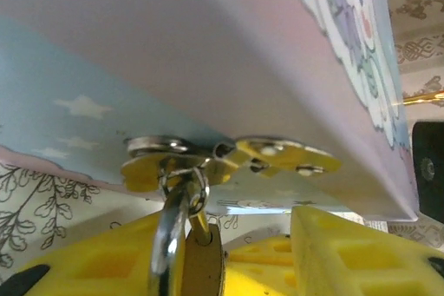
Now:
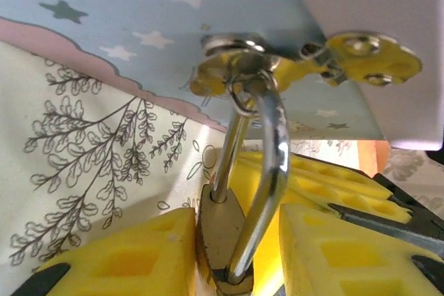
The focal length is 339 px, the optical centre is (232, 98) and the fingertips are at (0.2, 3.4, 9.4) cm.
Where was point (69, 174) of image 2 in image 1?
[1, 188]
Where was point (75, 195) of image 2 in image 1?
[8, 211]
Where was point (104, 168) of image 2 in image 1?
[44, 184]
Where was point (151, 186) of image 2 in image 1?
[103, 203]
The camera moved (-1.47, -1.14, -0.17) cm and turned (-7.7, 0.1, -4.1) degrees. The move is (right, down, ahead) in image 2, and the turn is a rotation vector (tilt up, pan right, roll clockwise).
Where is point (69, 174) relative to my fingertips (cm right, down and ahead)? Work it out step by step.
In image 1: (1, 188)
Lens distortion: small
With the camera's turn undone = (1, 188) rotated by (7.7, -0.1, 4.1) degrees = (1, 125)
Shift in x = 1 - 69 = -68 px
Pixels from centre = 1 - 232 = -231 px
Depth = (focal length × move right - pixels from centre × move ahead) / shift = (339 × (-1.47) - (-231) × (-0.17)) / (-68) = (-498.33 - 39.27) / (-68) = -537.6 / (-68) = 7.9 cm
Right of the camera = (x - centre x) × depth / focal length = (69 - 232) × 7.9 / 339 = -3.8 cm
Down from the camera = (y - centre y) × depth / focal length = (174 - 98) × 7.9 / 339 = 1.8 cm
Offset = (right, down, depth) - fingertips = (-3.8, 1.8, 7.9) - (0.2, 3.4, 9.4) = (-4.0, -1.6, -1.5) cm
Would the fingertips close on that exact spot? no
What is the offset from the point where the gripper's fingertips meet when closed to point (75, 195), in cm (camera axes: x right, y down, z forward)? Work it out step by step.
In image 1: (8, 211)
Lens distortion: small
With the camera's turn undone = (8, 211) rotated by (7.7, -0.1, 4.1) degrees = (9, 147)
Shift in x = 9 - 75 = -66 px
Pixels from centre = 9 - 232 = -223 px
Depth = (focal length × move right - pixels from centre × move ahead) / shift = (339 × (-1.47) - (-223) × (-0.17)) / (-66) = (-498.33 - 37.91) / (-66) = -536.24 / (-66) = 8.1 cm
Right of the camera = (x - centre x) × depth / focal length = (75 - 232) × 8.1 / 339 = -3.8 cm
Down from the camera = (y - centre y) × depth / focal length = (195 - 98) × 8.1 / 339 = 2.3 cm
Offset = (right, down, depth) - fingertips = (-3.8, 2.3, 8.1) - (0.2, 3.4, 9.4) = (-4.0, -1.1, -1.3) cm
Would the fingertips close on that exact spot? maybe
